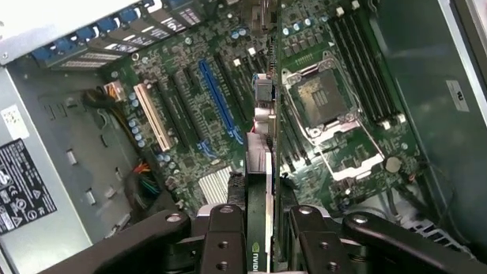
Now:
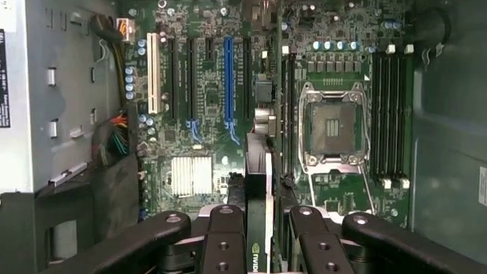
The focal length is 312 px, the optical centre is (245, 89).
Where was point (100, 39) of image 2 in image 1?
[97, 109]
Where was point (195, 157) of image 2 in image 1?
[217, 171]
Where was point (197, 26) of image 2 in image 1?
[172, 63]
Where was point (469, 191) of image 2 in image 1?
[447, 104]
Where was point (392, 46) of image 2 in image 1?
[340, 8]
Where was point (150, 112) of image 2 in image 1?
[164, 149]
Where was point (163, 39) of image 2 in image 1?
[148, 86]
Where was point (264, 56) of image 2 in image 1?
[237, 63]
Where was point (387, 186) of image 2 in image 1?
[387, 127]
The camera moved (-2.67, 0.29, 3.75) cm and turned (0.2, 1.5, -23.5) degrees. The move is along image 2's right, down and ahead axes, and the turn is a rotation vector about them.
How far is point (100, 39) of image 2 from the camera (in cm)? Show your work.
In image 1: (97, 109)
Lens distortion: small
Corrected for the turn = (97, 109) rotated by (-0.2, -1.5, 23.5) degrees = (91, 47)
Disparity in x = 91 - 100 = -9 px, too small to triangulate
Depth by eye ~ 30.2 cm
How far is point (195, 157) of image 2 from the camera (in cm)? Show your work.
In image 1: (217, 171)
Lens distortion: small
Corrected for the turn = (217, 171) rotated by (-0.2, -1.5, 23.5) degrees = (178, 153)
Disparity in x = 178 - 195 = -17 px
Pixels from centre = 178 - 245 = -67 px
Depth = (focal length * move right - pixels from centre * move ahead) / disparity = (312 * (-2.67) - (-67) * 3.75) / (-17) = (-833.04 - (-251.25)) / (-17) = -581.79 / (-17) = 34.2 cm
